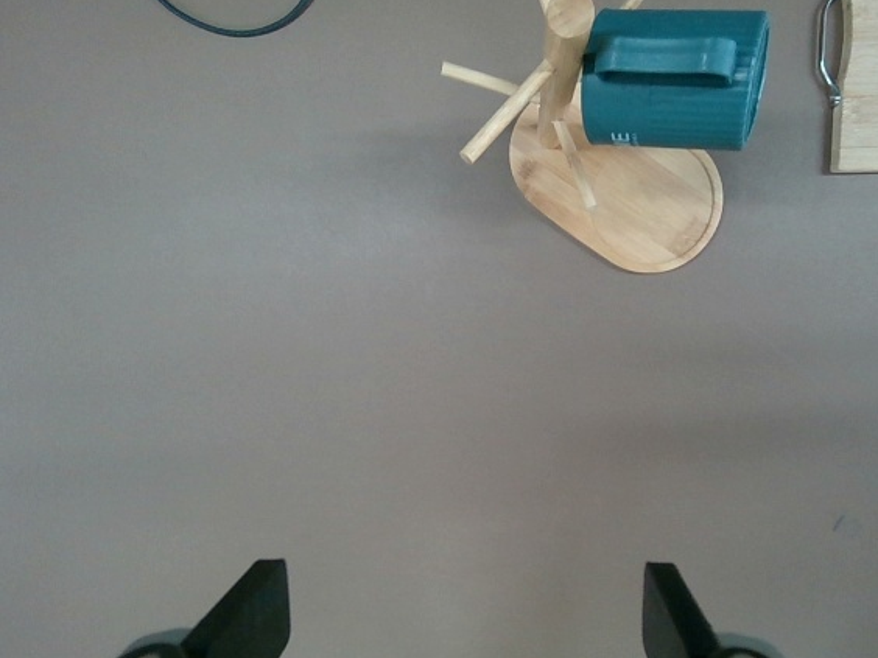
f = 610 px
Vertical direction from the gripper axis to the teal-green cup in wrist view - Up
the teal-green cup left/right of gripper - Right
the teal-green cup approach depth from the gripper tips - 18.9 cm
